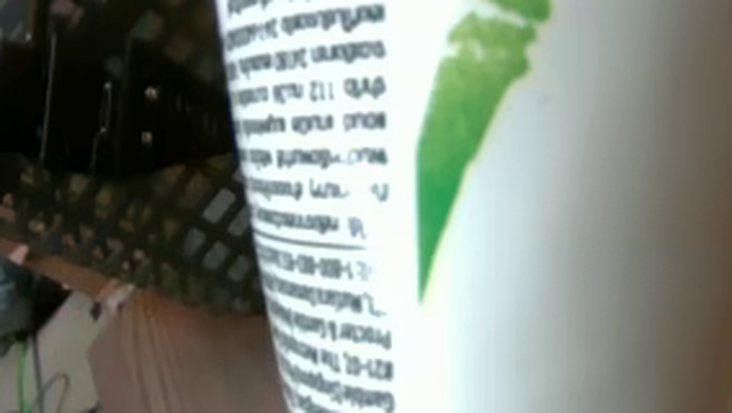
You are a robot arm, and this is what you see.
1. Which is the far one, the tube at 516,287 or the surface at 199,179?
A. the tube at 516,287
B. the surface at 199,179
B. the surface at 199,179
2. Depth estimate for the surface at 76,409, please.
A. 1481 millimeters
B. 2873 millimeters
B. 2873 millimeters
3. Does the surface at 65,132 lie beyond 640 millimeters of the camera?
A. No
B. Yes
A. No
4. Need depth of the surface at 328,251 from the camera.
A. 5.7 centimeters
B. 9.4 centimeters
A. 5.7 centimeters
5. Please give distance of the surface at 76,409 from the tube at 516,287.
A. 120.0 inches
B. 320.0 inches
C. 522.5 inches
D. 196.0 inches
A. 120.0 inches
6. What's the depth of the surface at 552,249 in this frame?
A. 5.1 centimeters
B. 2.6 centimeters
A. 5.1 centimeters
